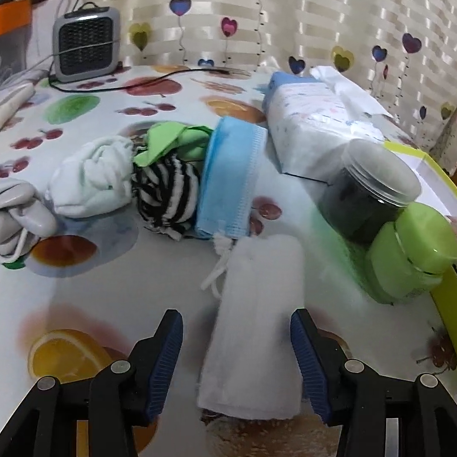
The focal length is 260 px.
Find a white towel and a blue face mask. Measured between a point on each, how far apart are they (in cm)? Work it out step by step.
White towel: at (251, 378), depth ~ 11.9 cm
Blue face mask: at (236, 143), depth ~ 16.2 cm
Difference in the image plane ~ 13.3 cm
Depth difference = 16.2 - 11.9 = 4.3 cm
Straight-line distance = sqrt(difference in the image plane**2 + depth difference**2) = sqrt(13.3**2 + 4.3**2) = 14.0 cm
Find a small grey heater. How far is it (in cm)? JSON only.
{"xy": [99, 46], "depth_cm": 29.5}
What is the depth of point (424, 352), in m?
0.147
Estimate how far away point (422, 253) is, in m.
0.128
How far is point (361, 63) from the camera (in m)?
0.507
